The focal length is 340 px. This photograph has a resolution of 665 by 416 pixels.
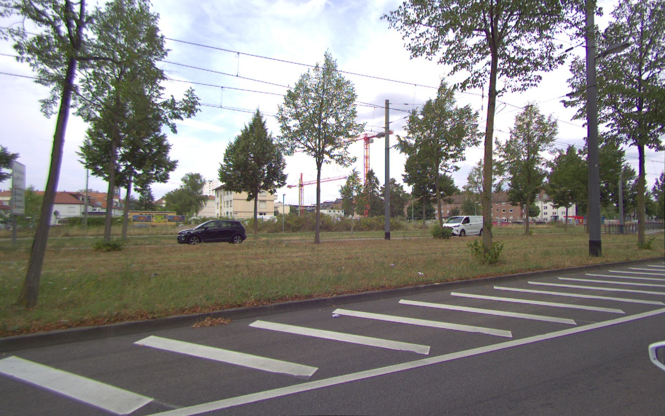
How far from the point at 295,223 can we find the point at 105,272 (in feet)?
114

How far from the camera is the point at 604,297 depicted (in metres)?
6.17

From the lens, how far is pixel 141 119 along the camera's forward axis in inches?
631

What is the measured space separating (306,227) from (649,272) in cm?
3586

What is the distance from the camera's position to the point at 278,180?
3118 centimetres

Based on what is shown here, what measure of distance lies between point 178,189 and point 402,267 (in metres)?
72.5

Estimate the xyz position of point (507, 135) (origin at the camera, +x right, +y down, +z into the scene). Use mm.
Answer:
(15741, -6523, 31020)

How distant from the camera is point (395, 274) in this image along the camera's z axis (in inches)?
288

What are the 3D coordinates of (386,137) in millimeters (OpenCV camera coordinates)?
(3271, -4532, 21920)

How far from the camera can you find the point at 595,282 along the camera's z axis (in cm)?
745

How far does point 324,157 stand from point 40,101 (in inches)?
500

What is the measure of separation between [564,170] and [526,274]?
30.9 m

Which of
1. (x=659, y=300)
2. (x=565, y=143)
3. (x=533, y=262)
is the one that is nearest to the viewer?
(x=659, y=300)

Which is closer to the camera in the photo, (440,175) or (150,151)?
(150,151)

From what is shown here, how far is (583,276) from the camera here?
26.9ft

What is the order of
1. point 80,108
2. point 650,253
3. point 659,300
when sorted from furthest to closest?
point 80,108, point 650,253, point 659,300

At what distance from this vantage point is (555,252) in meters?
11.9

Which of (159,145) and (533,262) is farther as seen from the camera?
(159,145)

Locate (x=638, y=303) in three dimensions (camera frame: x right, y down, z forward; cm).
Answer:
(519, 152, 583)

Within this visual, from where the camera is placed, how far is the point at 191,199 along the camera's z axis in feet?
237

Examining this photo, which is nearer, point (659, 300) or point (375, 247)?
point (659, 300)

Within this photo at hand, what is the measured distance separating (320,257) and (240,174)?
19212 mm

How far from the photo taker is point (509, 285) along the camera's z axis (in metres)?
7.04
